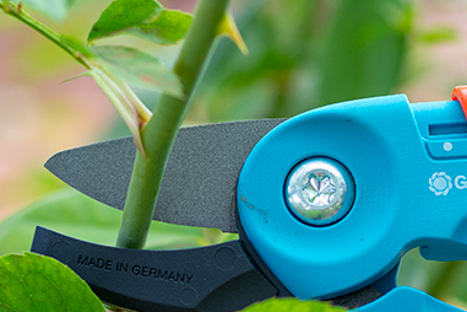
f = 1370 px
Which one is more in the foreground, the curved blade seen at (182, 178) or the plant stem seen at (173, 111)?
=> plant stem
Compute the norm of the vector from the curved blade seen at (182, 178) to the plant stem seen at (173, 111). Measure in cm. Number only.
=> 3.8
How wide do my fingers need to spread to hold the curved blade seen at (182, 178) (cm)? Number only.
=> 1.5
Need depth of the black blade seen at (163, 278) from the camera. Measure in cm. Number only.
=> 22.6
